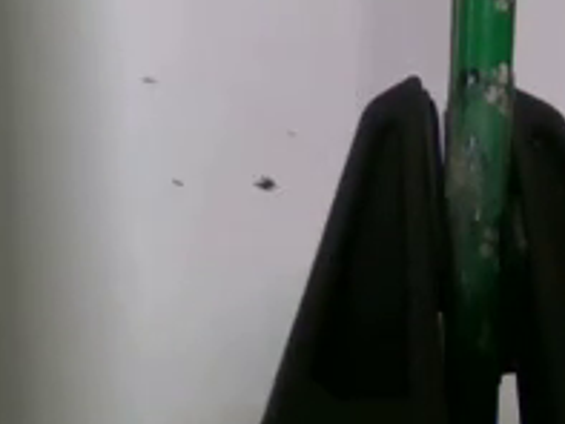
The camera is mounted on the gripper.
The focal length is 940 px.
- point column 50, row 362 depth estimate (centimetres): 24.3
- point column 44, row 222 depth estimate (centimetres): 24.5
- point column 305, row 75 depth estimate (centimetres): 24.8
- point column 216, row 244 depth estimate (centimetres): 24.4
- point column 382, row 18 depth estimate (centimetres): 24.9
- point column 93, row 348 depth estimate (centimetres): 24.4
